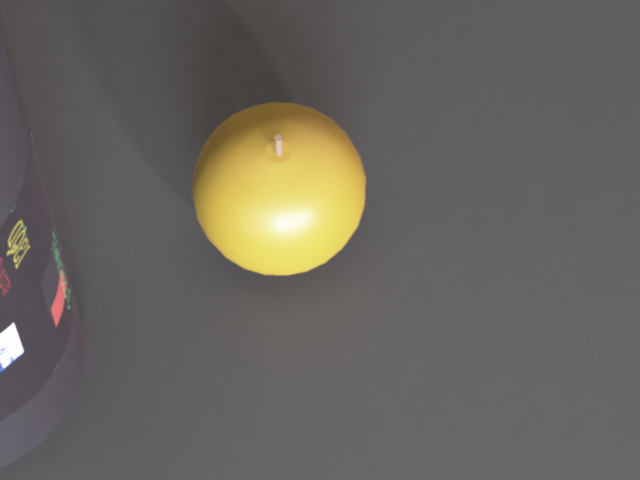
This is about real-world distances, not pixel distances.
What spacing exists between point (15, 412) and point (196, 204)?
9.6 centimetres

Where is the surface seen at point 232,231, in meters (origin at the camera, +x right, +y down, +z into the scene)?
(-0.029, -0.003, 0.653)

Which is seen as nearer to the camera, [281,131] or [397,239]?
[281,131]

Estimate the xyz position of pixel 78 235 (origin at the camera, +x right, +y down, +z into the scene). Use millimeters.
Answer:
(-86, -2, 696)

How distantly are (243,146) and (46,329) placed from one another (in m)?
0.096

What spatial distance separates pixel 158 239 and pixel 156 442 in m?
0.076

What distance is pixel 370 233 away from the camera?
0.698 metres

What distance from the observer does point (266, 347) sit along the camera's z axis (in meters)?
0.679

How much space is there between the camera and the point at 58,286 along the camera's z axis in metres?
0.605

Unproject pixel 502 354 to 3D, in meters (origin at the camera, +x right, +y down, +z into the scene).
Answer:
(0.064, 0.040, 0.679)

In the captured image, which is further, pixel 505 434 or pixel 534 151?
pixel 534 151

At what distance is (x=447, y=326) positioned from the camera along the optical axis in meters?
0.683

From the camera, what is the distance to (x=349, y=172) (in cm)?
65.7

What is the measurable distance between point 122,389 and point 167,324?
0.093ft

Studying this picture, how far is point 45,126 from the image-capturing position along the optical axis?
0.714 metres

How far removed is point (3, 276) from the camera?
547 millimetres

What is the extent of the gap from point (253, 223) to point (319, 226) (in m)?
0.022

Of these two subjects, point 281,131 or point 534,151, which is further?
point 534,151

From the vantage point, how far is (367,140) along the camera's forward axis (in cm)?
71.3

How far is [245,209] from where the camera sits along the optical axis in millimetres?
648

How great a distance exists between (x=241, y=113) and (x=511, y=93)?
11.4 centimetres
